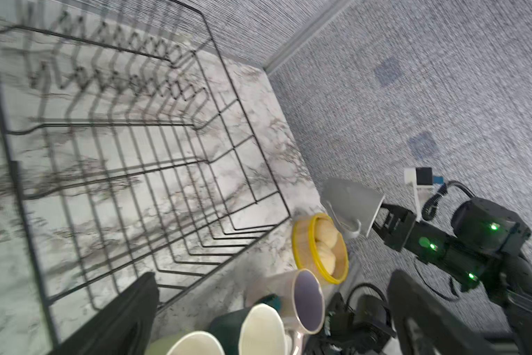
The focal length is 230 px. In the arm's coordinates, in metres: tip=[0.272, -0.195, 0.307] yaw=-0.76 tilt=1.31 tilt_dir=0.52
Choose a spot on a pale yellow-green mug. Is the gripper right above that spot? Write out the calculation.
Pale yellow-green mug: pixel (188, 341)
Spot straight below the gripper: (69, 333)
Offset right in the image ≈ 0.094 m
Offset up in the image ≈ -0.006 m
Image right, in the arm's axes = (cos(yaw), sin(yaw)) = (cos(-0.76), sin(-0.76)) = (0.725, -0.689)
Image up, in the arm's axes = (-sin(yaw), cos(yaw)) = (0.689, 0.725)
Move = offset right × image right + offset up × image up = 0.094 × (0.725, -0.689) + (-0.006) × (0.689, 0.725) = (0.064, -0.069) m
New position = tip + move = (0.272, -0.195) + (0.064, -0.069) = (0.336, -0.264) m
Length of the move = √(0.064² + (-0.069)²) = 0.094 m
Lined up (within 0.02 m)? 0.094 ≥ 0.02, so no
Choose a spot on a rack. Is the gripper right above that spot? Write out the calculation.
Rack: pixel (144, 183)
Spot straight below the gripper: (69, 333)
Offset right in the image ≈ 0.015 m
Offset up in the image ≈ 0.181 m
Image right, in the arm's axes = (cos(yaw), sin(yaw)) = (cos(-0.76), sin(-0.76)) = (0.725, -0.689)
Image up, in the arm's axes = (-sin(yaw), cos(yaw)) = (0.689, 0.725)
Move = offset right × image right + offset up × image up = 0.015 × (0.725, -0.689) + 0.181 × (0.689, 0.725) = (0.136, 0.121) m
New position = tip + move = (0.272, -0.195) + (0.136, 0.121) = (0.408, -0.074) m
Length of the move = √(0.136² + 0.121²) = 0.182 m
Lined up (within 0.02 m)? 0.182 ≥ 0.02, so no
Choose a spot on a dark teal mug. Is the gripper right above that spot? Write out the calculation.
Dark teal mug: pixel (258, 338)
Spot straight below the gripper: (69, 333)
Offset right in the image ≈ 0.209 m
Offset up in the image ≈ 0.002 m
Image right, in the arm's axes = (cos(yaw), sin(yaw)) = (cos(-0.76), sin(-0.76)) = (0.725, -0.689)
Image up, in the arm's axes = (-sin(yaw), cos(yaw)) = (0.689, 0.725)
Move = offset right × image right + offset up × image up = 0.209 × (0.725, -0.689) + 0.002 × (0.689, 0.725) = (0.153, -0.143) m
New position = tip + move = (0.272, -0.195) + (0.153, -0.143) = (0.425, -0.338) m
Length of the move = √(0.153² + (-0.143)²) = 0.209 m
Lined up (within 0.02 m)? 0.209 ≥ 0.02, so no
